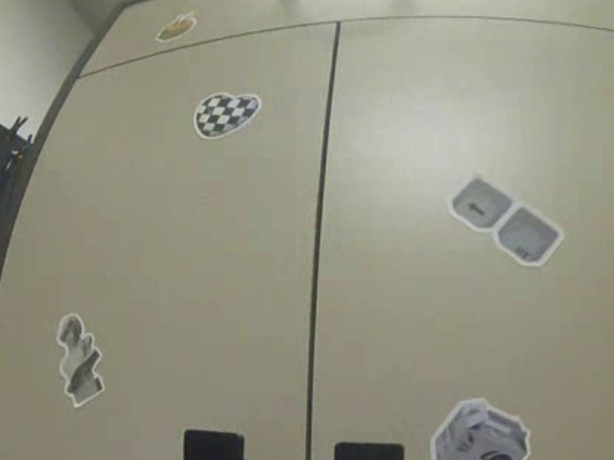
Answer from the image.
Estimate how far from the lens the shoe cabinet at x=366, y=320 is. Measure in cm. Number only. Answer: 22.7
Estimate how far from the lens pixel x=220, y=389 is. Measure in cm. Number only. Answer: 22.8
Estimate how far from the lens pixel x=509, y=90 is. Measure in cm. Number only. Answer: 27.9
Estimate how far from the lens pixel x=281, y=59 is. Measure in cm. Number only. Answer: 34.0
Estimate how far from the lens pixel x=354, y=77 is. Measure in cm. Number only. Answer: 31.2
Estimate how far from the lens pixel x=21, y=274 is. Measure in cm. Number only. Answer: 30.6
